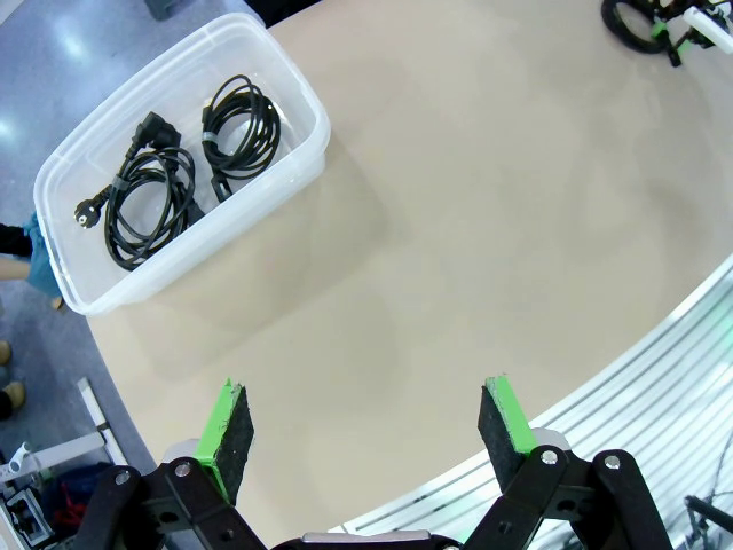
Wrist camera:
how far point (359, 26) from the bin at pixel (69, 292) Answer: about 47.6 centimetres
Going by depth from the camera, is point (584, 380) the nearer one relative to the bin at pixel (69, 292)? Return a boolean. Answer: false
Checking: how far is point (685, 329) from my camera right now? Answer: about 54.8 centimetres
How far from the camera would you say point (488, 226) is? Answer: about 44.4 centimetres
